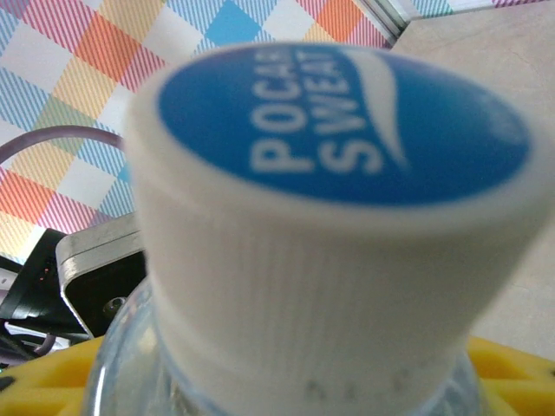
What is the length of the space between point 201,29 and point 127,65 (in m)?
0.16

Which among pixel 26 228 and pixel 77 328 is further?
pixel 26 228

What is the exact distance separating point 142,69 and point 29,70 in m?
0.19

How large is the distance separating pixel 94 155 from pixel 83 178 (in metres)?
0.05

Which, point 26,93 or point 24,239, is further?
point 24,239

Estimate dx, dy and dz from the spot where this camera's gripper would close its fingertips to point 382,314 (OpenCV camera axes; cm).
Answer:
(1.6, -1.8, -3.8)

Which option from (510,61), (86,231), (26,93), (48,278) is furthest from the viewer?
(26,93)

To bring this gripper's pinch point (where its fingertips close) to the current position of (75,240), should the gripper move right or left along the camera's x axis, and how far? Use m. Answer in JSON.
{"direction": "left", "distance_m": 0.069}

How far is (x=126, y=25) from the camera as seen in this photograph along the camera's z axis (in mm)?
630

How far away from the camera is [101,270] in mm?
108

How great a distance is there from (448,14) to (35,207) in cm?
89.8

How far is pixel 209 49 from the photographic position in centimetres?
69.1

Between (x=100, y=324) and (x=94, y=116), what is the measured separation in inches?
25.99

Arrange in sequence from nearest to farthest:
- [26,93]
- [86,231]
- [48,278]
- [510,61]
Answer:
[86,231]
[48,278]
[510,61]
[26,93]

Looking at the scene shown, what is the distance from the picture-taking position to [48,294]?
0.580 feet

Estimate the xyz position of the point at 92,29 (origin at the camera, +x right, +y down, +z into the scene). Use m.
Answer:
(-0.331, -0.328, 0.616)

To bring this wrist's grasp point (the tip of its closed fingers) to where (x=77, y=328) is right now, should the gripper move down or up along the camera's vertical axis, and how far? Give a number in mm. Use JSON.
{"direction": "down", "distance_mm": 30}

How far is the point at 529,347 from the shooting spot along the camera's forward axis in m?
0.32

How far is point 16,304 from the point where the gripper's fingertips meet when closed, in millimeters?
152

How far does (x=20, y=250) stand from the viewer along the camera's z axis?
27.46 inches

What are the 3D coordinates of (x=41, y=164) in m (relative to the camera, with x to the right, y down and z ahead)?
(-0.453, -0.088, 0.658)

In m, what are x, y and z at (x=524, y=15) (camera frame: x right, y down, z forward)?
(0.376, -0.291, 0.507)

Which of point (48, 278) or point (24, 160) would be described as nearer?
point (48, 278)

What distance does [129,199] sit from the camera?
2.422 feet

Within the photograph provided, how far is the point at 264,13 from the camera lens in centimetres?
70.0

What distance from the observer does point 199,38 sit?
67.8 cm

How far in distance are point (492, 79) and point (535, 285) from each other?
31.9cm
